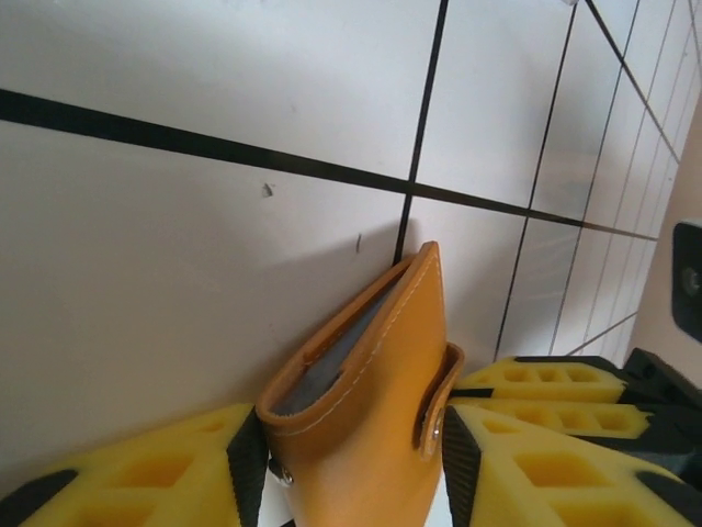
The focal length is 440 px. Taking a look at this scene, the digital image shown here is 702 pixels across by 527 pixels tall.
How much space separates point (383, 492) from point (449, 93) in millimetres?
117

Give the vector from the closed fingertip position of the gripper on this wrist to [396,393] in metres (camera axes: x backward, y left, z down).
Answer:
(-0.017, -0.011, -0.002)

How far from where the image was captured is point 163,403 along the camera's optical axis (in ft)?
0.28

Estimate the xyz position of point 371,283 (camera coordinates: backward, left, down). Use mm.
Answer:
(-126, -6, 5)

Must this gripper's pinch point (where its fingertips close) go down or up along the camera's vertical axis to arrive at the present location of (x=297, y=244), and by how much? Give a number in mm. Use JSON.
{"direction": "up", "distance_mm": 39}

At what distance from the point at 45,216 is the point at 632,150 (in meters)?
0.39

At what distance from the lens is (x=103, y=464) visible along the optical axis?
0.214 ft

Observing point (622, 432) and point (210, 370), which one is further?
point (622, 432)

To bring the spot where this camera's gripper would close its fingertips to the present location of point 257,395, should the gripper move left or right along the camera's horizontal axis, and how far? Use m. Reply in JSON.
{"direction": "left", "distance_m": 0.023}

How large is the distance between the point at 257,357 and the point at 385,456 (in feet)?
0.14

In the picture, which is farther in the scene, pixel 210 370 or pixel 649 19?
pixel 649 19

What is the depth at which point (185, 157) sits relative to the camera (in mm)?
77

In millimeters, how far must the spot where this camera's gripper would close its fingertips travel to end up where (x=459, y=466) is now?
26

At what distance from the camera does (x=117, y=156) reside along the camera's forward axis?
0.07m

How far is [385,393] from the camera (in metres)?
0.10

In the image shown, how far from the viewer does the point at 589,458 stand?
6.6 centimetres

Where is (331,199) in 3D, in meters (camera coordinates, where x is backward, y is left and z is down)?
(-0.106, 0.004, -0.016)

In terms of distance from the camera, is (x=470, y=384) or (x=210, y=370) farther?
(x=470, y=384)

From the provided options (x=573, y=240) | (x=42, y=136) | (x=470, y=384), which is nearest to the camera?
(x=42, y=136)

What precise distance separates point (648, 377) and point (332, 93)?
0.544 feet

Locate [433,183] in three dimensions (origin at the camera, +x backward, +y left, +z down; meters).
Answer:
(-0.138, -0.027, -0.026)

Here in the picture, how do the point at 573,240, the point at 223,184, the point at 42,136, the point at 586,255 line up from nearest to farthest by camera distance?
the point at 42,136, the point at 223,184, the point at 573,240, the point at 586,255

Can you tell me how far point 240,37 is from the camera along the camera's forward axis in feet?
0.26

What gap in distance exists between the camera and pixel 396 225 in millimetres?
129

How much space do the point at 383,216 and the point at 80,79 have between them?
79mm

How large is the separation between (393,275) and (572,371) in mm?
93

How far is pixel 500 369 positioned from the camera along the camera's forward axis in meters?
0.17
